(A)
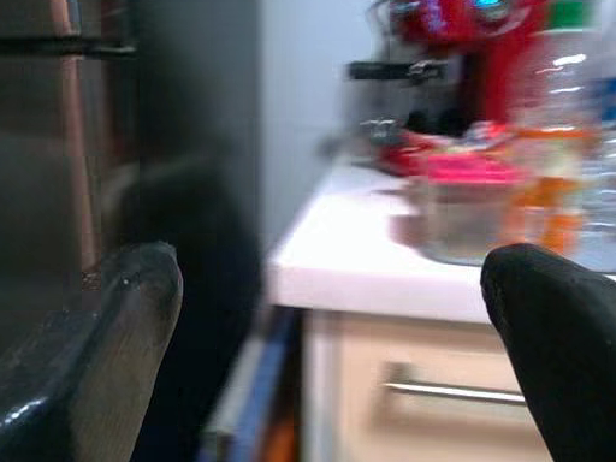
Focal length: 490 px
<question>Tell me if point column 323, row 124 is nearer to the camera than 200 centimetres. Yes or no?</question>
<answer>yes</answer>
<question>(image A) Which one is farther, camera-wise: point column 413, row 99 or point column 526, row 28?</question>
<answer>Point column 413, row 99 is the farther one.</answer>
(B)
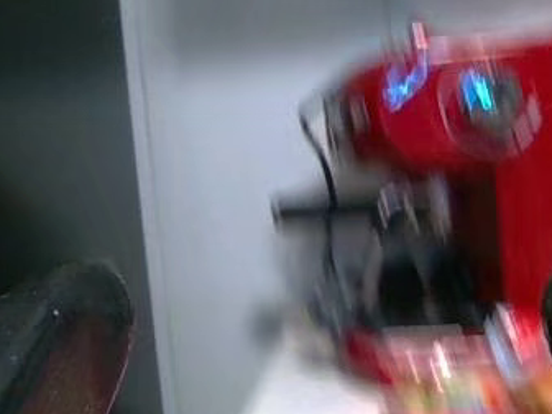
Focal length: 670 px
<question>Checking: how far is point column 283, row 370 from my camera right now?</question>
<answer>Its depth is about 60.3 centimetres.</answer>
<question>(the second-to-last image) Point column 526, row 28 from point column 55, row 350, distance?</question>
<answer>61.5 centimetres or so.</answer>
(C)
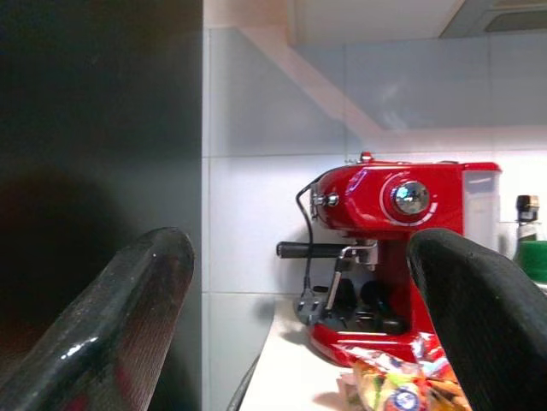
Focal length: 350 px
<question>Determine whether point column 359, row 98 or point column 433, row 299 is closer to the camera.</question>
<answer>Closer: point column 433, row 299</answer>
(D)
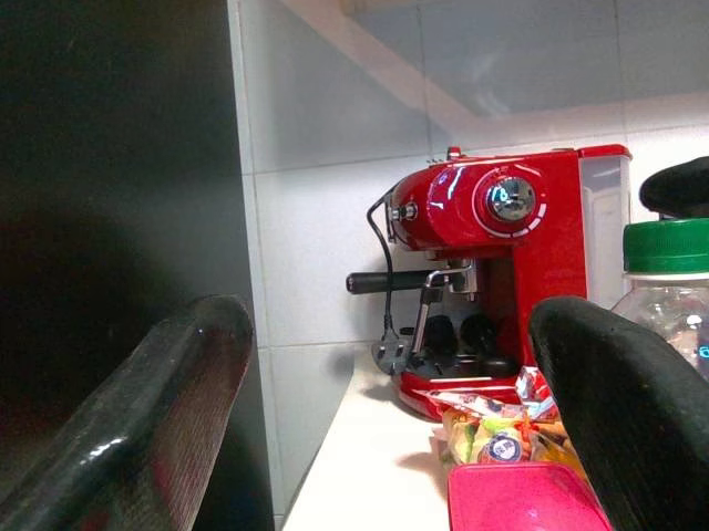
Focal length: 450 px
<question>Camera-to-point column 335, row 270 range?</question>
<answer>I'd estimate 72.8 centimetres.</answer>
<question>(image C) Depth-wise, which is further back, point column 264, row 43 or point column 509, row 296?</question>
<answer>My answer is point column 264, row 43.</answer>
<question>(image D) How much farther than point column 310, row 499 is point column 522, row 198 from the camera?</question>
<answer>Close to 12.8 centimetres.</answer>
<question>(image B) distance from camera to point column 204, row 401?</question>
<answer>The camera is 80.8 centimetres from point column 204, row 401.</answer>
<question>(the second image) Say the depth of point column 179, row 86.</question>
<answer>The camera is 79.1 centimetres from point column 179, row 86.</answer>
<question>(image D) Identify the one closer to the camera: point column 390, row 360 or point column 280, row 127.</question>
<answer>Point column 390, row 360 is the nearer one.</answer>
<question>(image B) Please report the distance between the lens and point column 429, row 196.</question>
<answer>Around 58.9 centimetres.</answer>
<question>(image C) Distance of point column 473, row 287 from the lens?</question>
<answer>The camera is 7.1 centimetres from point column 473, row 287.</answer>
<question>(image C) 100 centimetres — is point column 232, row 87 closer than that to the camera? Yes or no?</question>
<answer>yes</answer>
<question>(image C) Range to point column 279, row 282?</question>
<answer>About 72.2 centimetres from the camera.</answer>
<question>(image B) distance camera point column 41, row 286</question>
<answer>Its depth is about 8.2 centimetres.</answer>
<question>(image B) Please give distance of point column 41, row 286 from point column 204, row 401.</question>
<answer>The distance is about 76.2 centimetres.</answer>
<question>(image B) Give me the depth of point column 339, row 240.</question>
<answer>Looks like 63.3 centimetres.</answer>
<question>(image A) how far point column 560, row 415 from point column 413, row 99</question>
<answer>It's about 73.8 centimetres.</answer>
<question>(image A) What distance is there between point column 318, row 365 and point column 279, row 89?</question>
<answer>roughly 61.5 centimetres</answer>
